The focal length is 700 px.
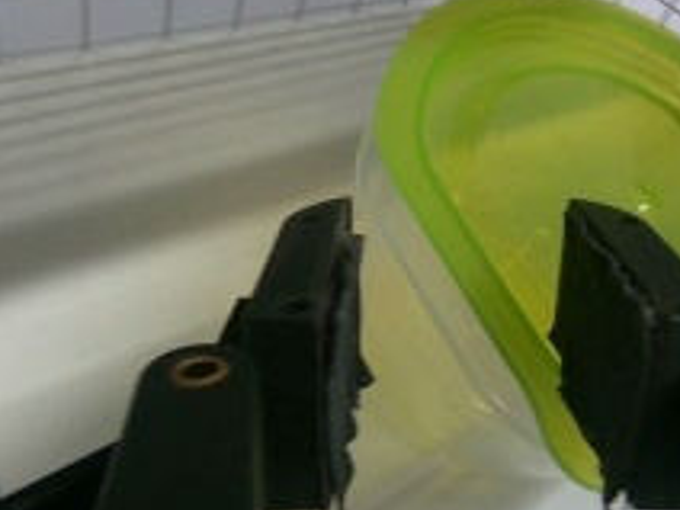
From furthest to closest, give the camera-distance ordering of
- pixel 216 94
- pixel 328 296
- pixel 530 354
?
pixel 216 94 > pixel 530 354 > pixel 328 296

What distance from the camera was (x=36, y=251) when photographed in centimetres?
16.5

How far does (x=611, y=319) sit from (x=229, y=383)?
4.6 cm

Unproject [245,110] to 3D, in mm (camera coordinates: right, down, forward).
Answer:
(-28, -44, 213)

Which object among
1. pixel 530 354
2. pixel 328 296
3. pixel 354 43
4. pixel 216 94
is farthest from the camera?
pixel 354 43

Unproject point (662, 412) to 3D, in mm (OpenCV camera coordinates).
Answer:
(35, 17, 73)

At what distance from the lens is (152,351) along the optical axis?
0.508ft

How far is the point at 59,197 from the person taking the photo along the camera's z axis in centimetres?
17.6

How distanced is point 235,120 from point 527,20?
9.0 cm

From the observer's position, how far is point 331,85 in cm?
23.1

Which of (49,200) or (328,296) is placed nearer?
(328,296)

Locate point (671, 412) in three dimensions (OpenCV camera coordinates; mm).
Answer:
(36, 17, 73)

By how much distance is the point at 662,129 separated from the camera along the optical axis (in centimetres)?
17.3

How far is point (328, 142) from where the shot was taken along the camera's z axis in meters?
0.21

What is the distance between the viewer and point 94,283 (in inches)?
6.41

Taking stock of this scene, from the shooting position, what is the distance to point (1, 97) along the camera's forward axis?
194 millimetres

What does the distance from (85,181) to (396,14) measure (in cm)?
14.6

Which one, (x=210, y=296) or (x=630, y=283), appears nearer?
(x=630, y=283)

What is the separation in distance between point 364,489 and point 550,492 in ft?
0.17

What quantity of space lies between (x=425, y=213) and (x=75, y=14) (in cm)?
16.2

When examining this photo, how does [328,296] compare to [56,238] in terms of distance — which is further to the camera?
[56,238]

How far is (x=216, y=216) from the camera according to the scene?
0.18 metres

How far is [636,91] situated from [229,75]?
123 mm
